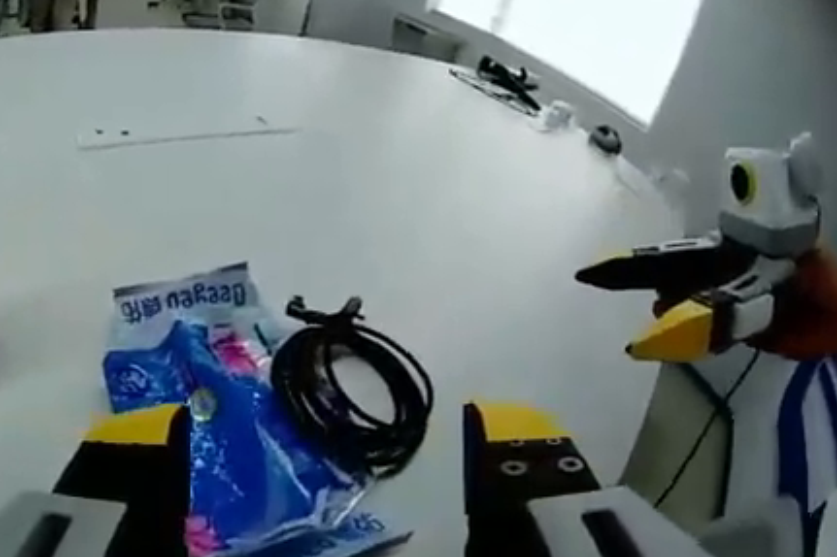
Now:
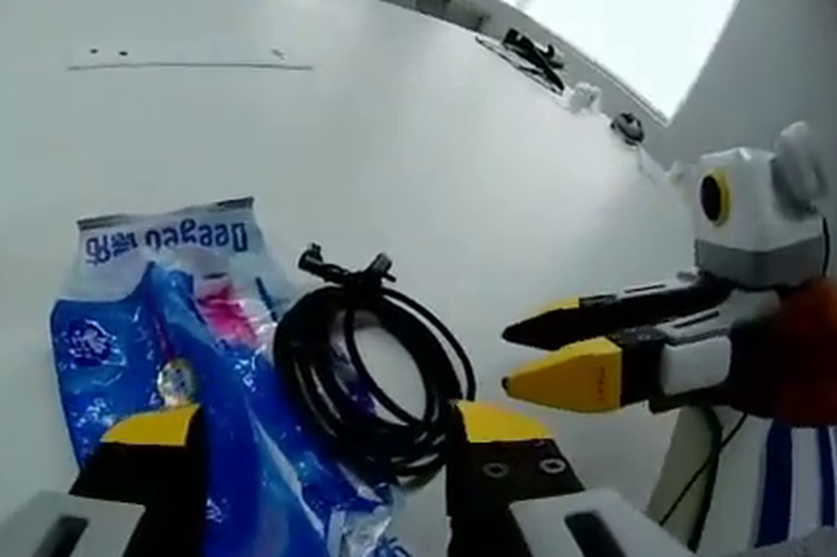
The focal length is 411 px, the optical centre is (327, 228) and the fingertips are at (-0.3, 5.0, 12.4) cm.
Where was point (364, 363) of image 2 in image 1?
[340, 385]
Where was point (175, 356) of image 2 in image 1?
[199, 386]
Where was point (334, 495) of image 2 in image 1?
[321, 481]
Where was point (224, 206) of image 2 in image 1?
[224, 270]
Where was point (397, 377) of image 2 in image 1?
[369, 393]
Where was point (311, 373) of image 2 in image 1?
[300, 394]
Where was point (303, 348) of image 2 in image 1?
[293, 375]
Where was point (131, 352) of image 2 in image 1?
[165, 385]
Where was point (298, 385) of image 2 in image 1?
[290, 402]
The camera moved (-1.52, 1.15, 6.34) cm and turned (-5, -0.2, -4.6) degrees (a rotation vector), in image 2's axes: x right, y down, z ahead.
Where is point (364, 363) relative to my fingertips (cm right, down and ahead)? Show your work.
Match in image 1: (340, 385)
Lens distortion: small
Without the rotation = (340, 385) rotated by (5, 0.2, 4.6) degrees = (330, 346)
Parallax in x = 330 - 364 = -34 px
Pixels from centre = 330 - 327 = 3 px
Depth = (focal length * move right - pixels from centre * move ahead) / parallax = (411 * (-1.52) - 3 * 6.34) / (-34) = (-624.72 - 19.02) / (-34) = -643.74 / (-34) = 18.9 cm
Right of the camera ≈ 1.8 cm
Down from the camera ≈ 6.5 cm
From the fingertips = (right, down, depth) - fingertips = (1.8, 6.5, 18.9) - (-0.3, 5.0, 12.4) = (2.1, 1.5, 6.5) cm
Would the fingertips close on that exact spot? no
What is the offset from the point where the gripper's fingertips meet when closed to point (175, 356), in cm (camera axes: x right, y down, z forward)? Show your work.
Match in image 1: (199, 386)
Lens distortion: too large to triangulate
Estimated depth ≈ 14.5 cm
Right of the camera ≈ -5.8 cm
Down from the camera ≈ 4.9 cm
From the fingertips = (right, down, depth) - fingertips = (-5.8, 4.9, 14.5) - (-0.3, 5.0, 12.4) = (-5.5, -0.1, 2.1) cm
Would the fingertips close on that exact spot? no
